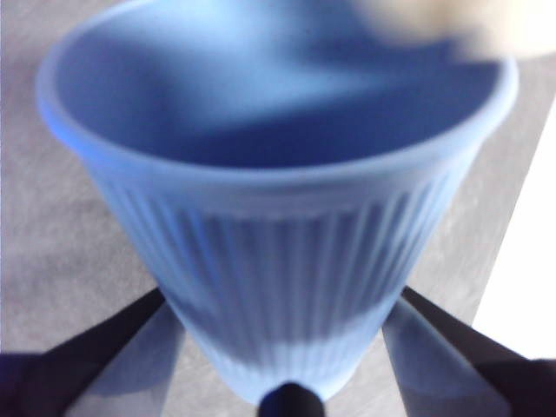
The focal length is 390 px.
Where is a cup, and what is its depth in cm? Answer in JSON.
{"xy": [279, 160], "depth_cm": 13.0}
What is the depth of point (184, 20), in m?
0.098
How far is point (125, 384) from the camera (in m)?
0.084
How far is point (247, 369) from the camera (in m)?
0.098
